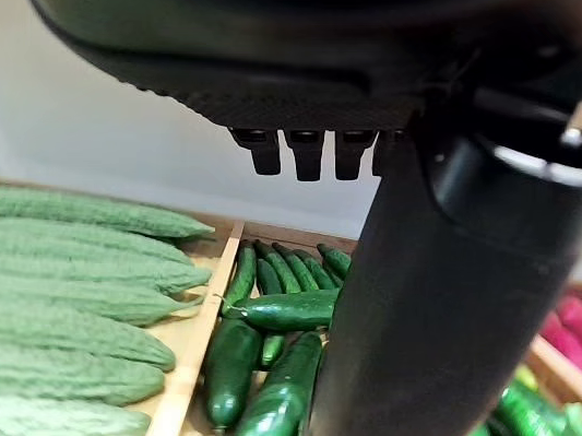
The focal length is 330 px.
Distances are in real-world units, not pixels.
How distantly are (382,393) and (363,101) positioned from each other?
0.059 meters

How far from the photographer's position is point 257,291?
1.545 feet

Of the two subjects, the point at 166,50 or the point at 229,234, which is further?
the point at 229,234

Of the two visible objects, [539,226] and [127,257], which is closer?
[539,226]

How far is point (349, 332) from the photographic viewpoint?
0.229ft

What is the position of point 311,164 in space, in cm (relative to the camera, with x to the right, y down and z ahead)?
(1.1, -2.7, 16.5)

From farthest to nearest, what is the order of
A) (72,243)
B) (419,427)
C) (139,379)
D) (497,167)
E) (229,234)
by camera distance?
(229,234) > (72,243) > (139,379) > (419,427) > (497,167)

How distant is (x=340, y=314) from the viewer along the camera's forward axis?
0.078 metres

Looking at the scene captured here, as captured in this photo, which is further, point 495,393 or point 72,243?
point 72,243

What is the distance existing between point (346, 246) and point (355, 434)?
1.841 feet

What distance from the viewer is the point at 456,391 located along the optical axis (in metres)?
0.060

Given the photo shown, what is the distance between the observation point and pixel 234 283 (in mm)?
436

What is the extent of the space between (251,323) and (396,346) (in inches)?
13.00

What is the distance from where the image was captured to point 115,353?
0.963ft

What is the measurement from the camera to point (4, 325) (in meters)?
0.287

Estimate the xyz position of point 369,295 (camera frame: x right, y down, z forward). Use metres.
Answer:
(0.015, 0.015, 0.061)

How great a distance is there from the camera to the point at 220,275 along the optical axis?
41.7cm

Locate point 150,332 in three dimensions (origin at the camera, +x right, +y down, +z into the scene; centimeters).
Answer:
(-14.3, 11.8, 35.8)

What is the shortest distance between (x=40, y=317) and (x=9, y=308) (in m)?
0.027

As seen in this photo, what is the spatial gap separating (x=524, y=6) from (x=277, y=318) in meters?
0.371

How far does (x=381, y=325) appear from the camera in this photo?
0.059 meters

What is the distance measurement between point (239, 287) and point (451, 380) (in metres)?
0.384

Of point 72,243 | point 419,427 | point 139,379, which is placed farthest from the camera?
point 72,243
